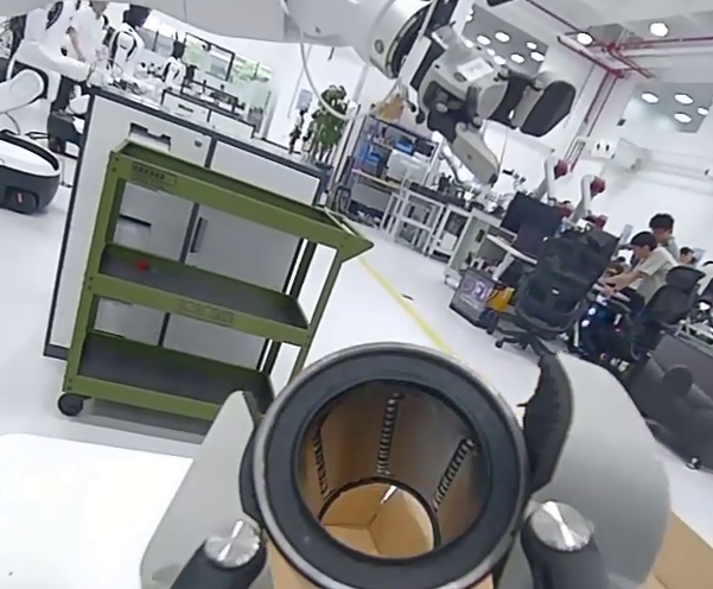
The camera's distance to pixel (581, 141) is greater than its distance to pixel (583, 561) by 663 centimeters.
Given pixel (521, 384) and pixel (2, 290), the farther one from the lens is pixel (521, 384).
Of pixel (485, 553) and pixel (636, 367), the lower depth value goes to pixel (485, 553).
